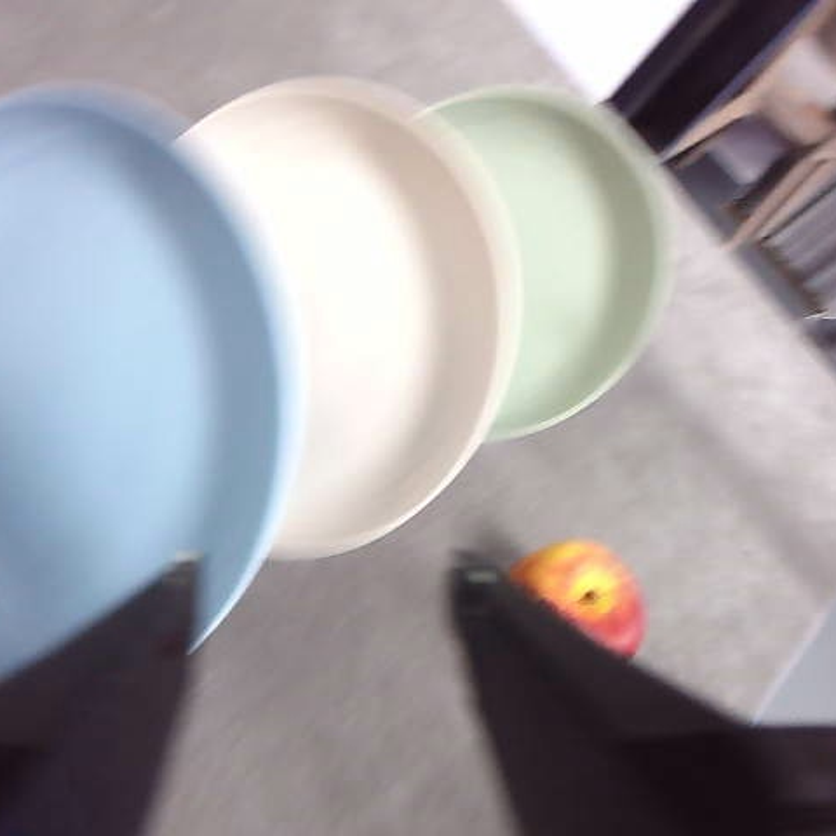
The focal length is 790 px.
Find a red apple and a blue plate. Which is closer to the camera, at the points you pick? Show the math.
Red apple: pixel (580, 591), depth ≈ 40.5 cm
Blue plate: pixel (56, 349), depth ≈ 29.1 cm
Compare the depths: 29.1 < 40.5
Closer to the camera: blue plate
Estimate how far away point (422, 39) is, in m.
0.84
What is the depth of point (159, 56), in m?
0.60
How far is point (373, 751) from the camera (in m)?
0.37
